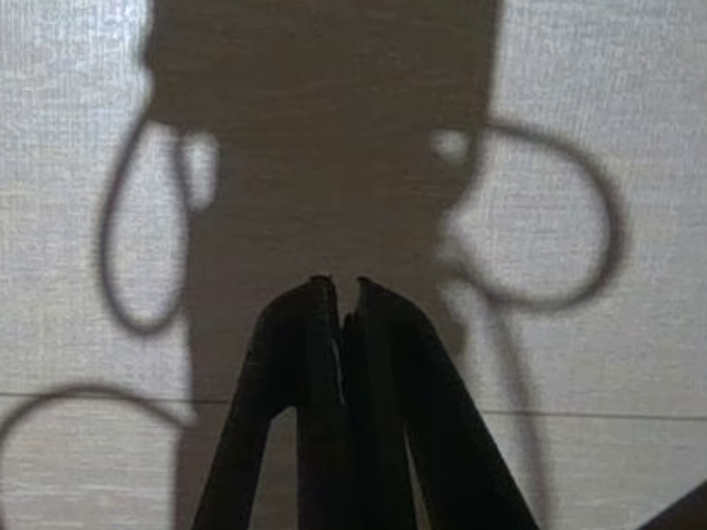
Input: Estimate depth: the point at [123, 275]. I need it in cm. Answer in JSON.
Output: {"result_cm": 44.5}
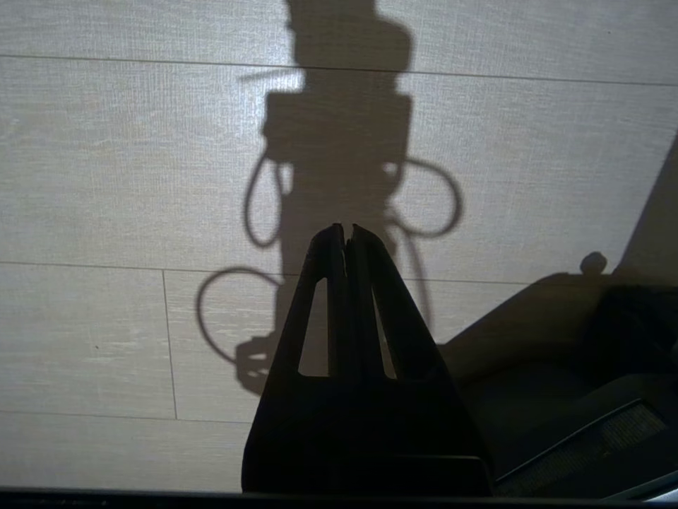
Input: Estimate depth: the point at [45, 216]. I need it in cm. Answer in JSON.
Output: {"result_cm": 43.0}
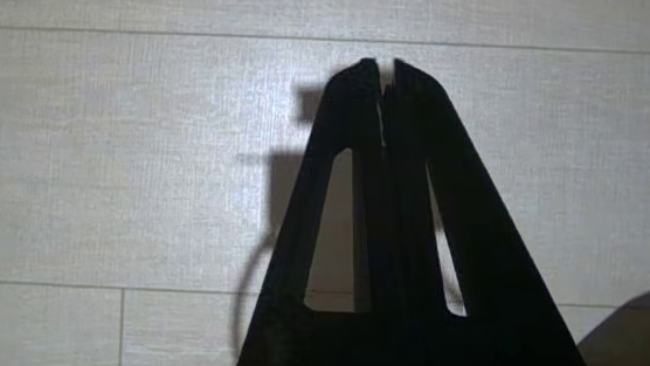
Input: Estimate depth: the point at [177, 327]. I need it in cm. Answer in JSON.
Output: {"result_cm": 59.3}
